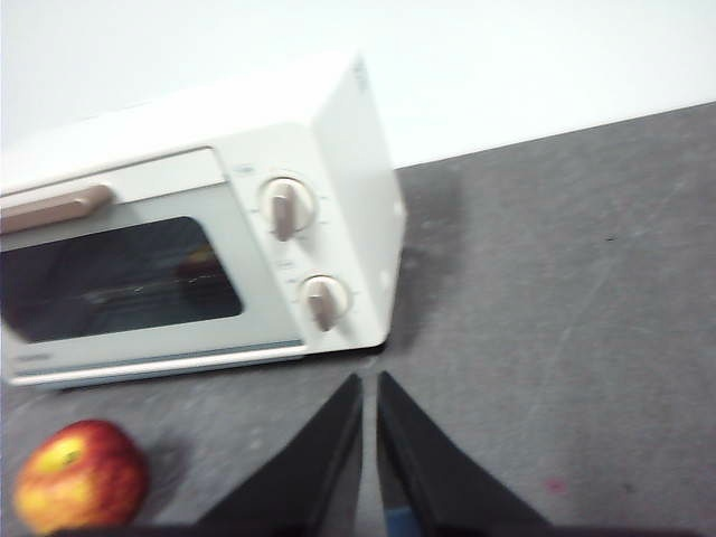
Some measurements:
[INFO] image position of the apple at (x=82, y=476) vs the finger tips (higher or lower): lower
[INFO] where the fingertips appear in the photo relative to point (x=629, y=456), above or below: above
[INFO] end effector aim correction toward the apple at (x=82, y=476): left 6.8 inches, down 6.1 inches
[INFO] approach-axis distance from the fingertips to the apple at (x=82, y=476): 5.3 inches
